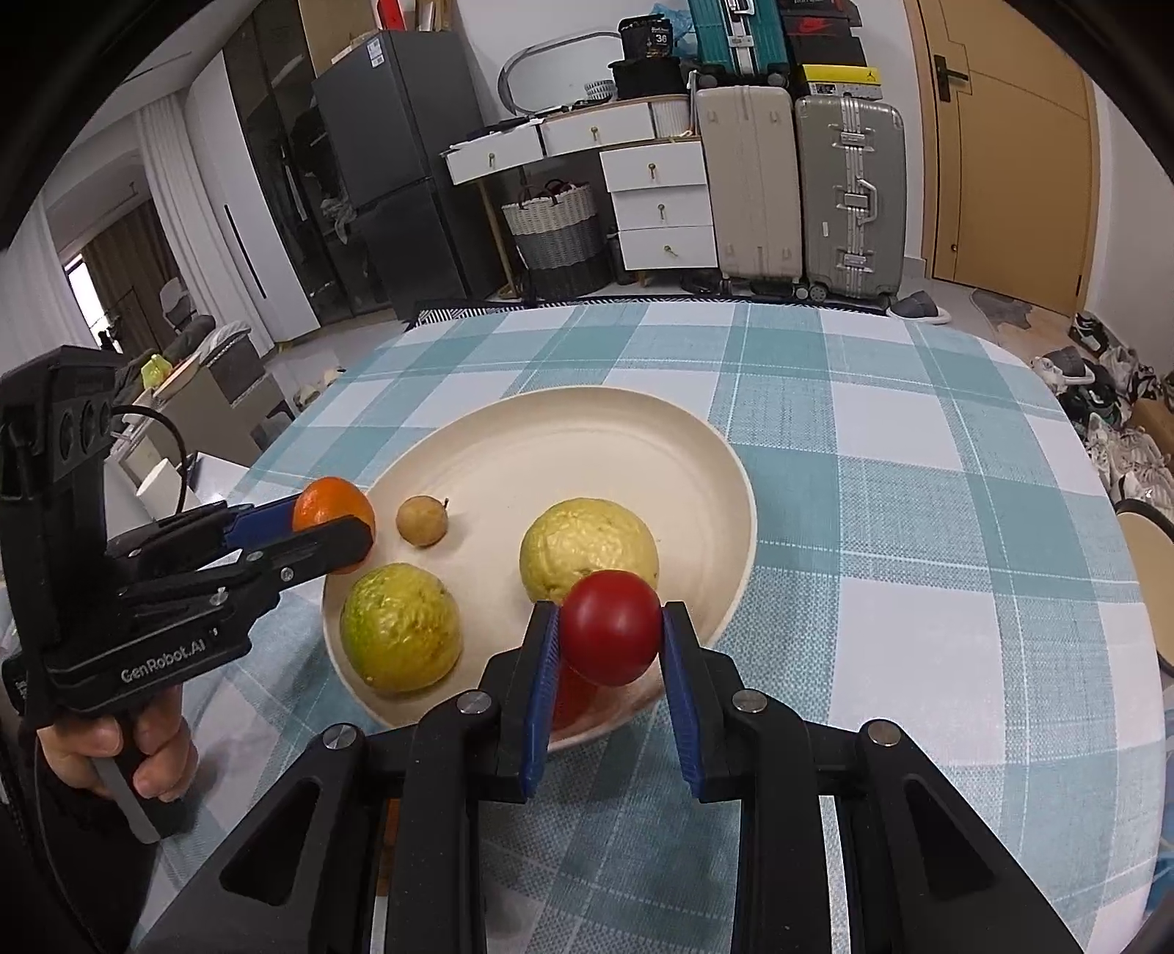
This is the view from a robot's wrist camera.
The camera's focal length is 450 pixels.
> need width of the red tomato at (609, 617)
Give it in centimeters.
Somewhere near 2.6 centimeters.
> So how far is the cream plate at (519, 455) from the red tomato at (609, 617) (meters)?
Straight line: 0.160 meters.
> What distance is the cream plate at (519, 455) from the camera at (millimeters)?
Looks like 250 millimeters.
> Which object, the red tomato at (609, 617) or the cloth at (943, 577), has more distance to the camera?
I'd go with the cloth.
